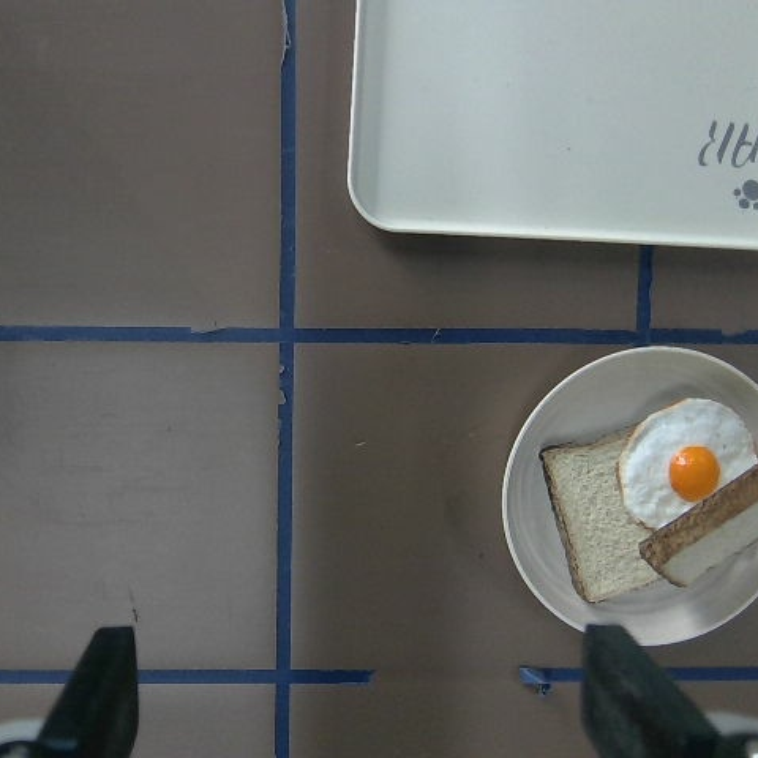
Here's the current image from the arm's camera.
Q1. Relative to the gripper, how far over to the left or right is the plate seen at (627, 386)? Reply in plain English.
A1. Looks like 0.205 metres right.

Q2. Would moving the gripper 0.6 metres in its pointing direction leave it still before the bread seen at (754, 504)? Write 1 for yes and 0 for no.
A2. 0

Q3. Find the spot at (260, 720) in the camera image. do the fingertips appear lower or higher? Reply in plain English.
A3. The fingertips are higher in the camera image.

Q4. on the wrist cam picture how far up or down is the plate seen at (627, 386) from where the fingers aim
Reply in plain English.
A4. Jog 0.018 metres up.

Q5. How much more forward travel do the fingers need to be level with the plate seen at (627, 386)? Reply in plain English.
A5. Roughly 0.332 metres ahead of the tips.

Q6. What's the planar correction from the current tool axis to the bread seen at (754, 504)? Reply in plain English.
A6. Shift 0.264 metres right and 0.049 metres down.

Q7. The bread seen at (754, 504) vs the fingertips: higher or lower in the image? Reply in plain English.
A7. In the image, the bread seen at (754, 504) appears higher than the fingertips.

